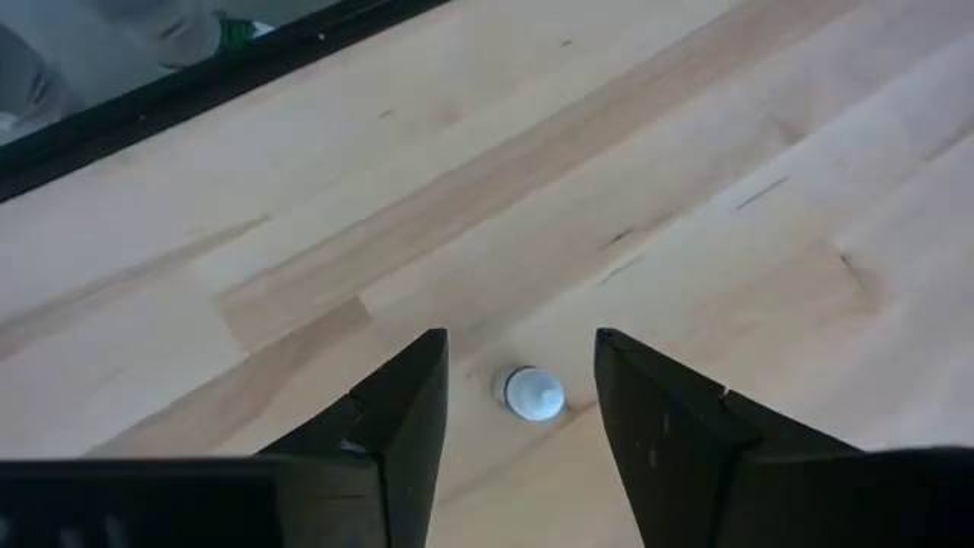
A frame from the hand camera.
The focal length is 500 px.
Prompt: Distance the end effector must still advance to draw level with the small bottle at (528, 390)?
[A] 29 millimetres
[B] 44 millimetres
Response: [B]

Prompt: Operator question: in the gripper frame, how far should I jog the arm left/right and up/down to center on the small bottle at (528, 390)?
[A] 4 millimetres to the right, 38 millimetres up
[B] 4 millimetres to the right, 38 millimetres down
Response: [B]

